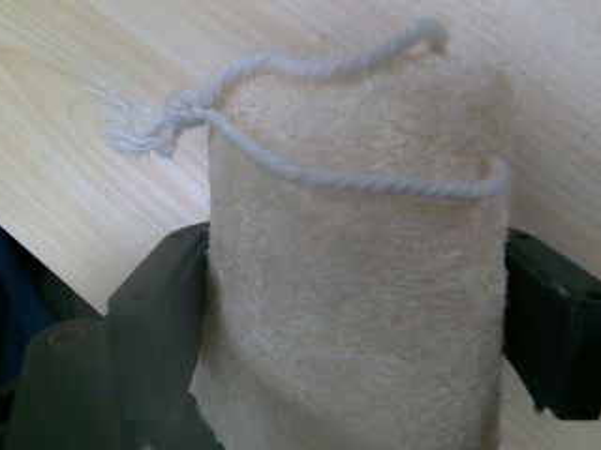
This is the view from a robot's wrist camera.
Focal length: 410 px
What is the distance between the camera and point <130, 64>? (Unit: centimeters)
13.5 centimetres

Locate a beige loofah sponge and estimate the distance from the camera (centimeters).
<361, 205>, 6.4 centimetres

